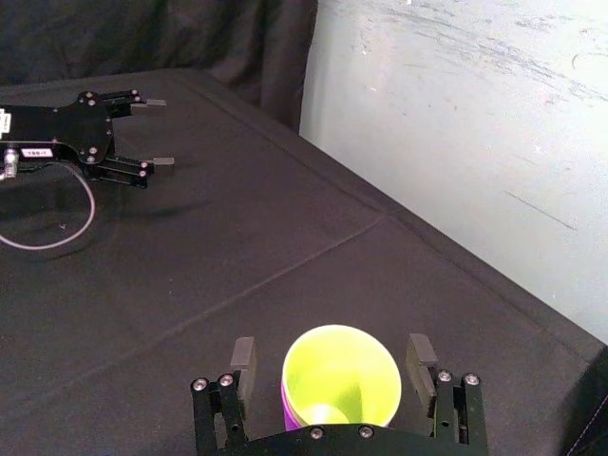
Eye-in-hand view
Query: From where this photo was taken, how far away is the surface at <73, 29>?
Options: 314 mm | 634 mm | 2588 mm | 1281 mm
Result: 634 mm
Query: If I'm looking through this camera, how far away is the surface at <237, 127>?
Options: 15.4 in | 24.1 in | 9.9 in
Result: 24.1 in
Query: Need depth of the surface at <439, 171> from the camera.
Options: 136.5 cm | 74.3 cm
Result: 74.3 cm
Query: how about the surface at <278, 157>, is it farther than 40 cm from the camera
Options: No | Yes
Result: Yes
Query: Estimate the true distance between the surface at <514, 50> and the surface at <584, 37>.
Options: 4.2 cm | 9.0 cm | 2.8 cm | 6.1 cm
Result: 9.0 cm
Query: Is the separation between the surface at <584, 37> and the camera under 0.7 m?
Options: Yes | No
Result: Yes
